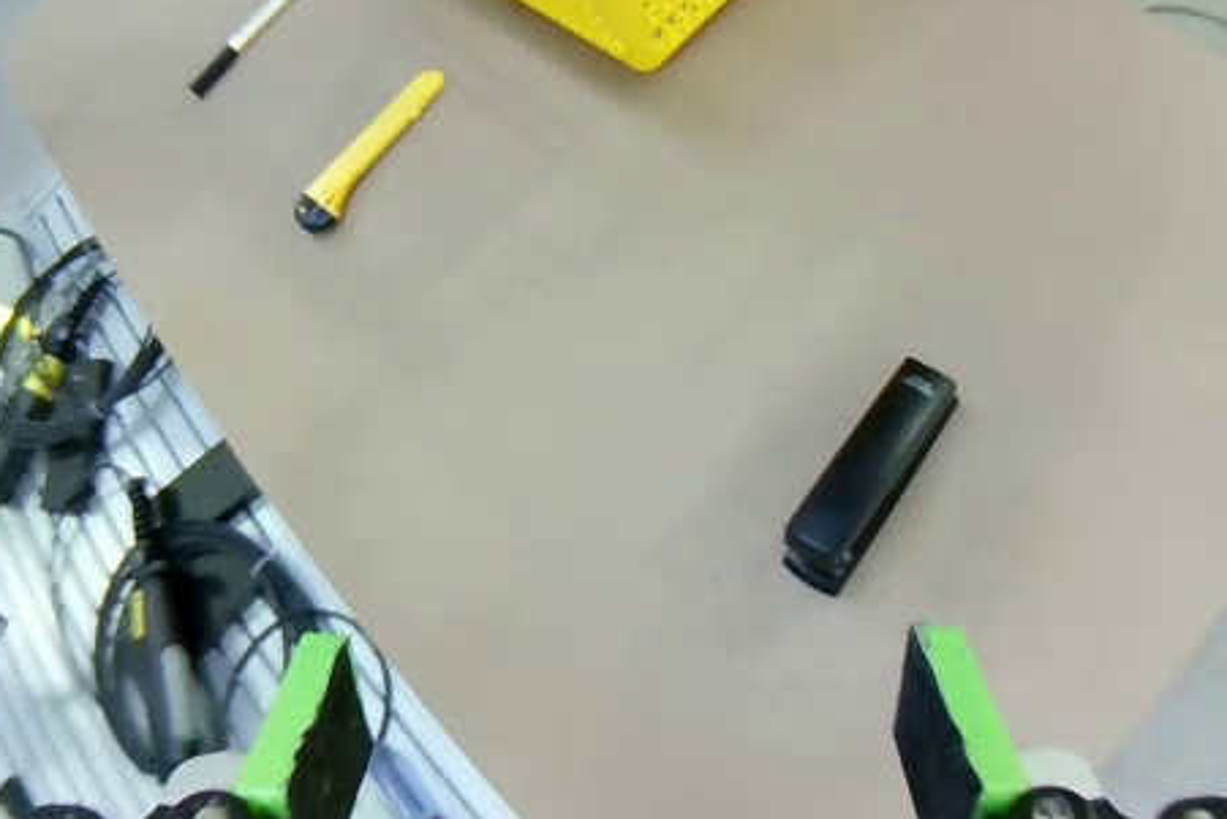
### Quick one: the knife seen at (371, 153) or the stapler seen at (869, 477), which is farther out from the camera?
The knife

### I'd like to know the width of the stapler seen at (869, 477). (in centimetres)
3.4cm

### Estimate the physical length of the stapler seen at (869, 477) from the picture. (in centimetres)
11.7cm

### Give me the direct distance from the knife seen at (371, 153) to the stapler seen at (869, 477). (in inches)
16.7in

